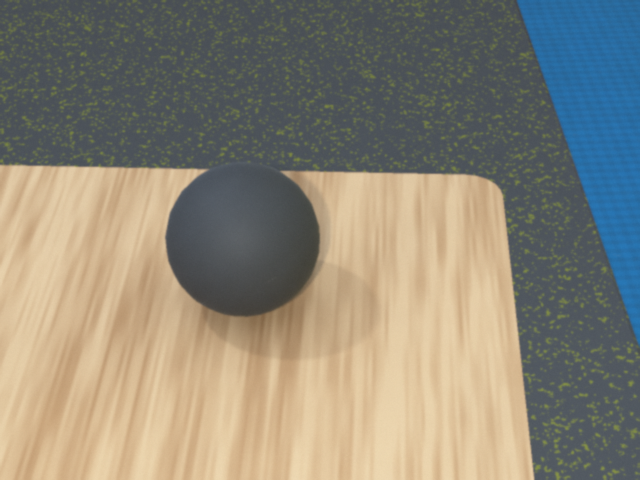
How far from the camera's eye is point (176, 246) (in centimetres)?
44.3

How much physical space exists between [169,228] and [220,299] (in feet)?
0.105

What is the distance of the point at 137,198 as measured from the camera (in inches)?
20.81

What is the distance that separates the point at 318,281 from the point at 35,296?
0.357 ft

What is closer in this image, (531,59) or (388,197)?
(388,197)

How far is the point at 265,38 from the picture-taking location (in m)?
0.637

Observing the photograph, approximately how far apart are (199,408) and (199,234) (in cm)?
6.0

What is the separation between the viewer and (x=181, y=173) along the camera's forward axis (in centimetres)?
54.3

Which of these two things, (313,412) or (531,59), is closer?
(313,412)

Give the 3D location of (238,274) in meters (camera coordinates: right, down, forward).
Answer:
(-0.028, 0.012, 0.434)

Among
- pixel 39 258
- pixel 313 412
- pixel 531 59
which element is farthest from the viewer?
pixel 531 59

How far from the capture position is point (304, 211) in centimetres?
44.6

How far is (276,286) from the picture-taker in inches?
17.35

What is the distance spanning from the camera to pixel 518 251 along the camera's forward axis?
498 millimetres

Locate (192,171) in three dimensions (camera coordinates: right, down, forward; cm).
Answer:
(-5.5, -3.0, 54.4)

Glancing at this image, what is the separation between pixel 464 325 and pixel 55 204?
0.598ft

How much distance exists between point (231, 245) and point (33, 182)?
0.144 meters

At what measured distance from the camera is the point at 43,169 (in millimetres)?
546

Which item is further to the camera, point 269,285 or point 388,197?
point 388,197

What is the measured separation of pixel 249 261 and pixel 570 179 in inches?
6.75

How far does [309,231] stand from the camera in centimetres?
44.5

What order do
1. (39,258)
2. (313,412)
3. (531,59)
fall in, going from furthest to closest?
(531,59), (39,258), (313,412)

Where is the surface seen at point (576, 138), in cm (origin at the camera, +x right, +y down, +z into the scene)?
(42.3, -16.7, 206.3)
